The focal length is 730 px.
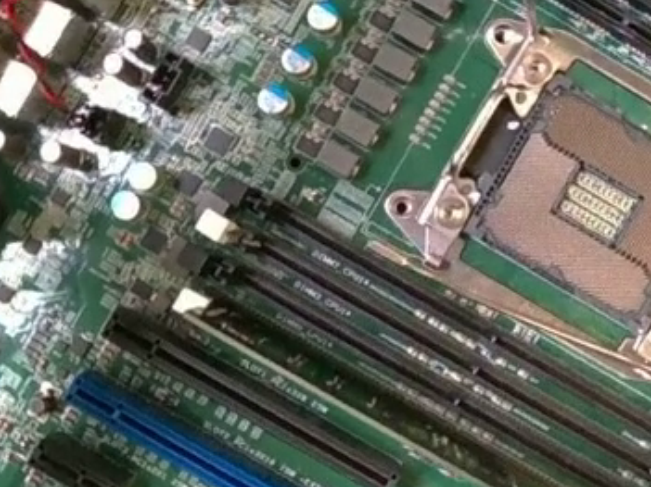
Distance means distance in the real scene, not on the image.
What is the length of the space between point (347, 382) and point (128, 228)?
76mm

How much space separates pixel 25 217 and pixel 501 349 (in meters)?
0.140

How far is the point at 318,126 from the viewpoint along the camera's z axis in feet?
0.683

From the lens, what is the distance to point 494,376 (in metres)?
0.200

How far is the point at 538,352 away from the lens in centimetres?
19.9

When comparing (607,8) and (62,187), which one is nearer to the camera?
(607,8)

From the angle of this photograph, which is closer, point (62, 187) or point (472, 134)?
point (472, 134)

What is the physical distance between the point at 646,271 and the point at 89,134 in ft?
0.512

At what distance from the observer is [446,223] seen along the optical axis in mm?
199

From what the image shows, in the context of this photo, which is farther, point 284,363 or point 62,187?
point 62,187

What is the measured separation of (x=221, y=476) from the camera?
202 millimetres

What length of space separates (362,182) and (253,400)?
0.221 feet

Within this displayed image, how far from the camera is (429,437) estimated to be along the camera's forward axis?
0.628 ft

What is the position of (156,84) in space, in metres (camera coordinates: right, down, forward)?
(-0.045, -0.043, 0.204)

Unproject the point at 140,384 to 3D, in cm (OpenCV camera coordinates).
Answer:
(-5.2, 4.0, 21.5)

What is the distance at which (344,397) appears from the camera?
0.188 metres

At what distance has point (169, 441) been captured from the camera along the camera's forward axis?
20.5cm

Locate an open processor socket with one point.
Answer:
[603,195]
